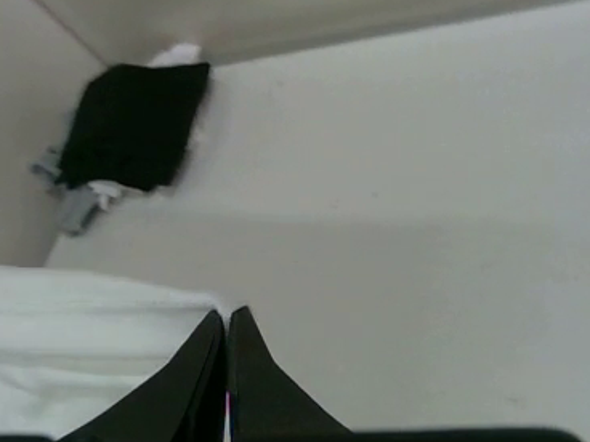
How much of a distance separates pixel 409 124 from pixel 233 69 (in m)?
0.288

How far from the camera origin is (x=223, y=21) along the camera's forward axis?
31.89 inches

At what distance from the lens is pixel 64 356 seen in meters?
0.244

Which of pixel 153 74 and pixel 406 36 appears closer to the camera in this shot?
pixel 406 36

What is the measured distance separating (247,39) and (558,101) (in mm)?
421

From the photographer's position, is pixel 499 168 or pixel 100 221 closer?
pixel 499 168

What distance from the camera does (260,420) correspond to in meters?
0.082

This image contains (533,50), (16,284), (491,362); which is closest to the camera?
(16,284)

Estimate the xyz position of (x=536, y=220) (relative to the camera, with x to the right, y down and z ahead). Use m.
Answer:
(0.189, 0.000, 0.510)

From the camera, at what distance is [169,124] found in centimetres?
76.4

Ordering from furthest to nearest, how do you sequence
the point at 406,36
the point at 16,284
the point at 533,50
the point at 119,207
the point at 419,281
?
the point at 119,207
the point at 406,36
the point at 533,50
the point at 419,281
the point at 16,284

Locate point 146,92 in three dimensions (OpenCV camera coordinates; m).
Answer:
(-0.189, -0.164, 0.797)

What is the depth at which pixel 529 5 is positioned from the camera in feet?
2.030

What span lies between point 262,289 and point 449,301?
0.614 feet

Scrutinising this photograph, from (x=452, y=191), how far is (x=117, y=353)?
395 millimetres

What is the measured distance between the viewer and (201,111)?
806mm

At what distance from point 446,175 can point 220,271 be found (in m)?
0.246

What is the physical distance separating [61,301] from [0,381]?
0.222ft

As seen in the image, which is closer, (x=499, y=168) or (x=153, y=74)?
(x=499, y=168)

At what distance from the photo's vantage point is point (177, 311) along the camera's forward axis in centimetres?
20.8

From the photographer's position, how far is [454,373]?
0.482 metres

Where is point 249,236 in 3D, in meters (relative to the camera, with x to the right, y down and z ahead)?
(-0.049, 0.016, 0.659)

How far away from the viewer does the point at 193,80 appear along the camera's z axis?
0.791 m
